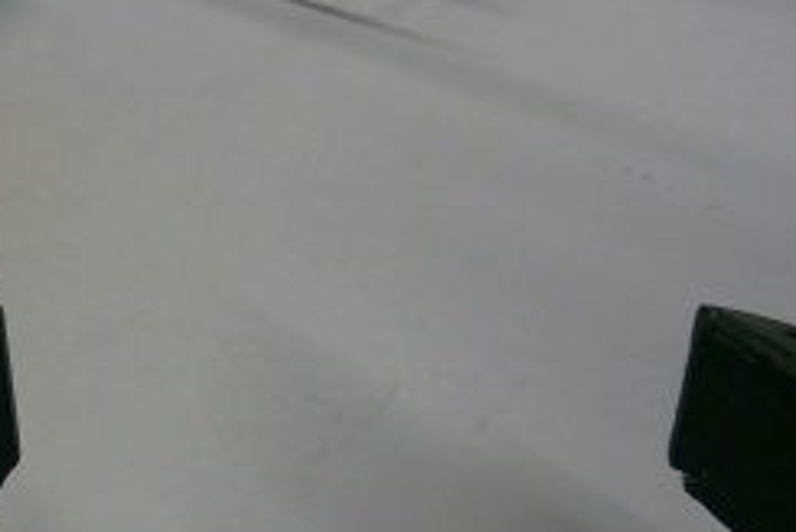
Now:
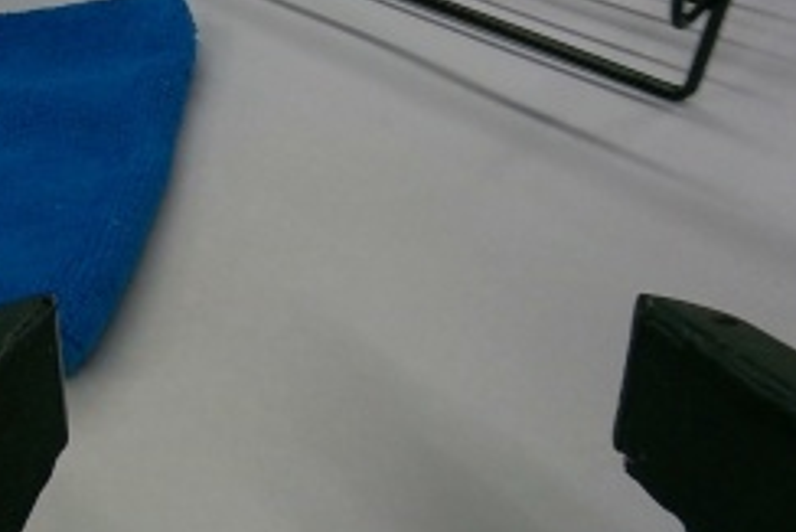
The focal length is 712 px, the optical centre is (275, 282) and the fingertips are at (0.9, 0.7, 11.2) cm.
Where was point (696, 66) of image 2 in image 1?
out of view
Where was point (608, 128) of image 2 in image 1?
[380, 12]
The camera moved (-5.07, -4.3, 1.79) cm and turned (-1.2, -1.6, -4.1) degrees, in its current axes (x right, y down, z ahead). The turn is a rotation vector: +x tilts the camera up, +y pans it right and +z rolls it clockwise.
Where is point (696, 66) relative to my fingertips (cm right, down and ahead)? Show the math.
Same point in image 1: out of view, so can't triangulate
Estimated depth ≈ 19.1 cm
Right of the camera = (x - centre x) × depth / focal length = (696 - 275) × 19.1 / 712 = 11.3 cm
Down from the camera = (y - centre y) × depth / focal length = (66 - 282) × 19.1 / 712 = -5.8 cm
From the fingertips = (right, down, depth) - fingertips = (11.3, -5.8, 19.1) - (0.9, 0.7, 11.2) = (10.4, -6.5, 7.9) cm
Is that point where the fingertips would close? no
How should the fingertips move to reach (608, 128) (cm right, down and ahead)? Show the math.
Same point in image 1: (380, 12)
Lens distortion: small
Without the rotation = (380, 12) rotated by (1.2, 1.6, 4.1) degrees = (421, 2)
Shift in x = 421 - 608 = -187 px
Pixels from centre = 421 - 275 = 146 px
Depth = (focal length × move right - pixels from centre × move ahead) / shift = (712 × (-5.07) - 146 × 1.79) / (-187) = (-3609.84 - 261.34) / (-187) = -3871.18 / (-187) = 20.7 cm
Right of the camera = (x - centre x) × depth / focal length = (608 - 275) × 20.7 / 712 = 9.7 cm
Down from the camera = (y - centre y) × depth / focal length = (128 - 282) × 20.7 / 712 = -4.5 cm
From the fingertips = (right, down, depth) - fingertips = (9.7, -4.5, 20.7) - (0.9, 0.7, 11.2) = (8.8, -5.2, 9.5) cm
Is that point where the fingertips would close? no
